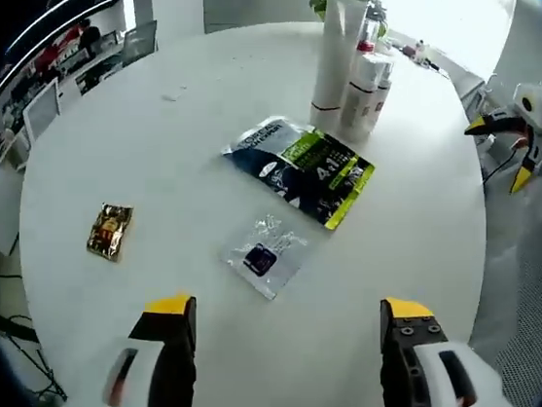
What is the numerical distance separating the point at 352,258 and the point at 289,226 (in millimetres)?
66

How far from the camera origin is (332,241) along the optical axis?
0.18 m

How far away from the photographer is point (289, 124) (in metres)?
0.27

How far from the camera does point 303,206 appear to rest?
0.641 ft

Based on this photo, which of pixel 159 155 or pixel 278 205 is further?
pixel 159 155

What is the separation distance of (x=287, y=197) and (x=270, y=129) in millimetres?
108

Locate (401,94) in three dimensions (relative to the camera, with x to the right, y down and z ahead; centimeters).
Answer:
(31.5, -27.5, 38.2)

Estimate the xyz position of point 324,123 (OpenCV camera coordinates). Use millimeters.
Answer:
(71, -109, 256)

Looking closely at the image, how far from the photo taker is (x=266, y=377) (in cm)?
11.6

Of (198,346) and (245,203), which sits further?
(245,203)

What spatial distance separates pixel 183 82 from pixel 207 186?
1.042 ft

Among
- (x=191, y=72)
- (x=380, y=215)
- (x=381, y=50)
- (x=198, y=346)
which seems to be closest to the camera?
(x=198, y=346)

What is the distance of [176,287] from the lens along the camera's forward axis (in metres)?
0.15

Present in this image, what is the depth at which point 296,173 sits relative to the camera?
217 millimetres

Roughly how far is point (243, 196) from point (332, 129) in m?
0.16

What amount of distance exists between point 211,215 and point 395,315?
0.17m

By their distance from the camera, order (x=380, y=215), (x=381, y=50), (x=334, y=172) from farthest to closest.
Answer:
(x=381, y=50) → (x=334, y=172) → (x=380, y=215)

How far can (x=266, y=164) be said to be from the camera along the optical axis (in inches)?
8.79

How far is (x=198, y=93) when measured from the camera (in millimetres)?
326

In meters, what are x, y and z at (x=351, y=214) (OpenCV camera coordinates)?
(0.081, 0.011, 0.195)

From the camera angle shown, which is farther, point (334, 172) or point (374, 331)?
point (334, 172)

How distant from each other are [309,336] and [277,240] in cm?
8.8

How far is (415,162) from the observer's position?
245 millimetres
